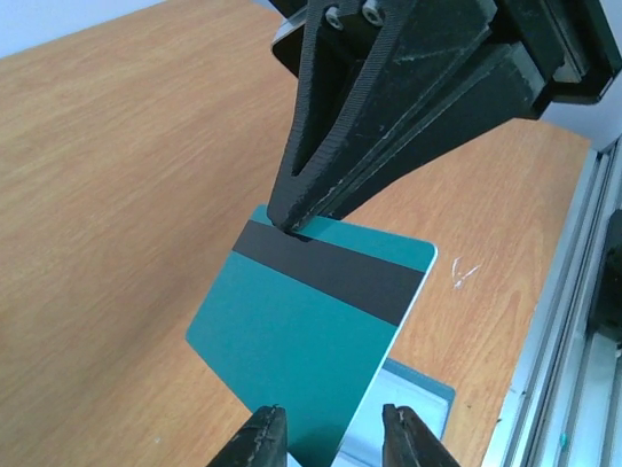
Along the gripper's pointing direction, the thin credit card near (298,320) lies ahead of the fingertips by 0.027 meters.
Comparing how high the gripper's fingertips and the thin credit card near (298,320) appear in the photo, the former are lower.
